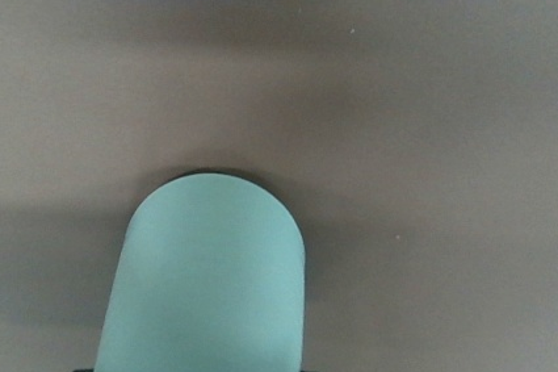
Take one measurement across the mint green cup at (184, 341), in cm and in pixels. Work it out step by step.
Physical size ≈ 5.5 cm
Endpoints: (102, 337), (301, 349)
Size in pixels = √((301 − 102)² + (349 − 337)²) = 199 px
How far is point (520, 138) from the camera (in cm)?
17.0
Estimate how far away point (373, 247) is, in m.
0.197
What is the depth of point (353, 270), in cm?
20.3
